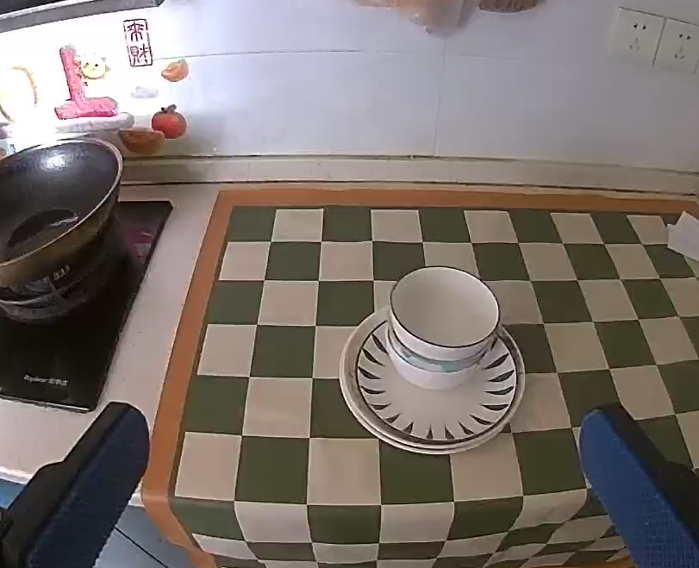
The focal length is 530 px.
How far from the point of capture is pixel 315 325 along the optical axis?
2.148ft

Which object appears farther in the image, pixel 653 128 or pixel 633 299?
pixel 653 128

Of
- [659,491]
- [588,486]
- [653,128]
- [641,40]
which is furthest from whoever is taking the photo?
[653,128]

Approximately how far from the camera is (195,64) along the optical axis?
2.366ft

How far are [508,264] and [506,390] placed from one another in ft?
0.790

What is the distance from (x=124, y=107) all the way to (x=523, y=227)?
66.7cm

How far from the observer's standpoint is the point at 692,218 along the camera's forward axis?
767 mm

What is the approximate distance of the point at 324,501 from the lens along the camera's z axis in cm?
49.7

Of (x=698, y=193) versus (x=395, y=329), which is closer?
(x=395, y=329)

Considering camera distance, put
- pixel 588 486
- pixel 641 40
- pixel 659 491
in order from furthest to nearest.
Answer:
pixel 641 40 > pixel 588 486 > pixel 659 491

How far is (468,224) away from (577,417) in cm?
34.7

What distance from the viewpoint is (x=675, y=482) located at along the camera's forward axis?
79 millimetres

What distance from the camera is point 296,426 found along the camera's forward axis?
558 millimetres

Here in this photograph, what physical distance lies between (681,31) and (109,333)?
94.3cm

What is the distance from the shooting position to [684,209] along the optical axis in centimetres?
82.5

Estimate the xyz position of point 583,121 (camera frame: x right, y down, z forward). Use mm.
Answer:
(384, -262, 778)

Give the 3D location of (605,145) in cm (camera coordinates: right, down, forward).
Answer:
(43.7, -23.3, 80.8)

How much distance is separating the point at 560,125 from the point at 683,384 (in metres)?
0.453

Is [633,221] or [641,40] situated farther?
[633,221]

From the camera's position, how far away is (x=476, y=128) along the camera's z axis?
2.621 feet

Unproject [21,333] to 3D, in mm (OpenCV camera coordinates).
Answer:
(-449, 75, 626)

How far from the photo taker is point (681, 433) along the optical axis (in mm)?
528

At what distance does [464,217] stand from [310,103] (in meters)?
0.294
